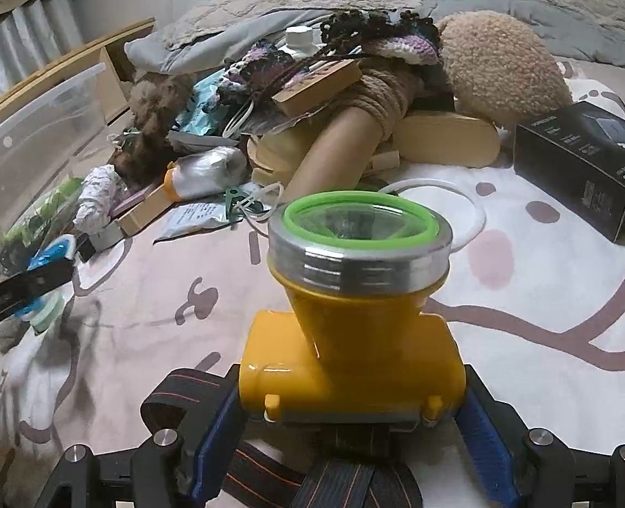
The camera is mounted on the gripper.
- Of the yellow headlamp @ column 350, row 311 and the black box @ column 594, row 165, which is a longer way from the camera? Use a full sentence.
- Seen from the camera, of the yellow headlamp @ column 350, row 311 and the black box @ column 594, row 165 the further one is the black box.
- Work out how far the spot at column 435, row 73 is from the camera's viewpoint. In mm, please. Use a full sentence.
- The estimated depth of the spot at column 435, row 73 from the camera is 236 mm.
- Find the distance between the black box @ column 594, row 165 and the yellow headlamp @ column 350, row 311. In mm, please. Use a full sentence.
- A string stretched from the black box @ column 594, row 165 to the yellow headlamp @ column 350, row 311 would measure 185 mm.
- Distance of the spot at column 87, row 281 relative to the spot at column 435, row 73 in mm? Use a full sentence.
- The actual distance between the spot at column 435, row 73 and the spot at column 87, row 281 is close to 379 mm.
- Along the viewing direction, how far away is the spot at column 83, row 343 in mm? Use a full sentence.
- The spot at column 83, row 343 sits 218 mm from the camera.
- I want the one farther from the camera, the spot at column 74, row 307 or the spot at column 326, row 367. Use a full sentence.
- Of the spot at column 74, row 307 and the spot at column 326, row 367, the more remote from the camera is the spot at column 74, row 307.
